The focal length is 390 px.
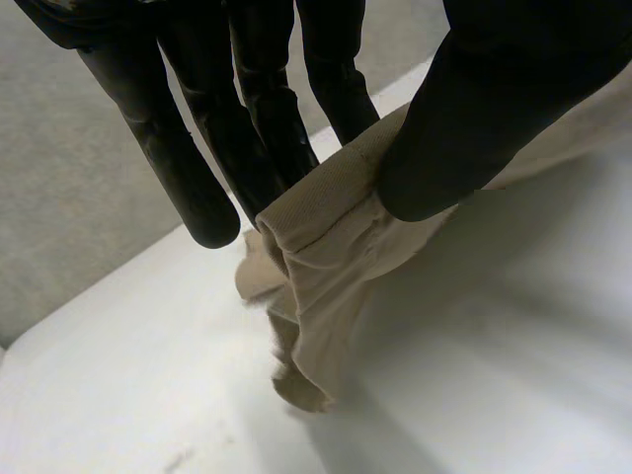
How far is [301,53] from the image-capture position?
34.28 inches

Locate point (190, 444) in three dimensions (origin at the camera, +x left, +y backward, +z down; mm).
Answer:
(112, -340, 181)

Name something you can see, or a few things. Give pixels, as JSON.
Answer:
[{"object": "leg hem", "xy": [326, 222]}]

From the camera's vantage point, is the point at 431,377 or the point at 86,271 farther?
the point at 86,271

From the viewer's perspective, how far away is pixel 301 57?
2.871 ft

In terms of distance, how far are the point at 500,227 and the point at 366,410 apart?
8.71 inches

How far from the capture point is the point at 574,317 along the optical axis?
0.913 feet

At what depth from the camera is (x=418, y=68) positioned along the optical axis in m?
1.02

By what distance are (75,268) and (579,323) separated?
82.8 centimetres

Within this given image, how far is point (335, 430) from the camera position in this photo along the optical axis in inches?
11.48

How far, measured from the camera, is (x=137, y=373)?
1.521 feet

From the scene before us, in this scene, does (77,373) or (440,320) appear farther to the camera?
(77,373)

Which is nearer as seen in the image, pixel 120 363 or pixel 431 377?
pixel 431 377

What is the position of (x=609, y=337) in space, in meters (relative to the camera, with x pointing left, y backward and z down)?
(-0.196, -0.258, 0.065)

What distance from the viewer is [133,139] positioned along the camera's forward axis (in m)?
0.76

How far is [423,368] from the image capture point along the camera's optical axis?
0.30 m

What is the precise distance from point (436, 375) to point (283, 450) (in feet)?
0.43

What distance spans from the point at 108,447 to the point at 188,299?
0.21 meters
